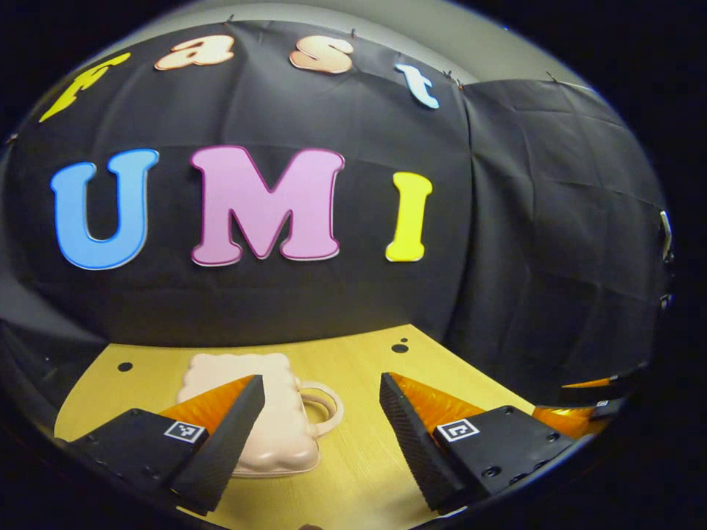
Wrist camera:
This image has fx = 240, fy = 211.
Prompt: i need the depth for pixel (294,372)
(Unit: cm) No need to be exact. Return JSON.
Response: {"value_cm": 57}

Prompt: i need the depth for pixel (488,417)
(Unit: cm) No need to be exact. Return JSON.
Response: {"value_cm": 7}

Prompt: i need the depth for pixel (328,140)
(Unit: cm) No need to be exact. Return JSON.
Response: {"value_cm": 53}

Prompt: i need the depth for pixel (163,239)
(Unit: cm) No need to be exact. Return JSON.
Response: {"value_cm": 41}

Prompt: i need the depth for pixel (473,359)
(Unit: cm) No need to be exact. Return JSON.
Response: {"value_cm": 89}

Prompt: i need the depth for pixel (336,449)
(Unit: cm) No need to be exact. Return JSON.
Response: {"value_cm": 32}

